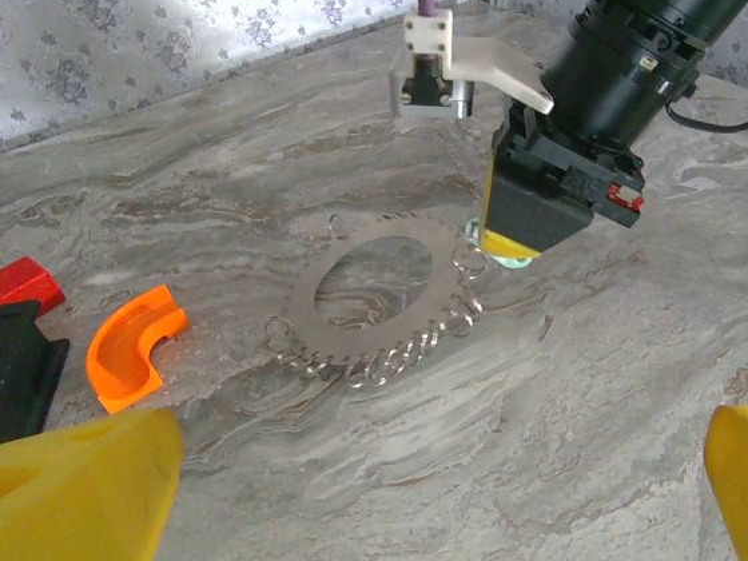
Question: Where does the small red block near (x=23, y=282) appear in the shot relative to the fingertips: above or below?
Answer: Above

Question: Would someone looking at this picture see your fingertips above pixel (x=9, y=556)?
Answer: Yes

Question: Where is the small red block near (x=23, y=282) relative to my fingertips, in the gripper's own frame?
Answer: Left: 0.279 m, down: 0.103 m, forward: 0.229 m

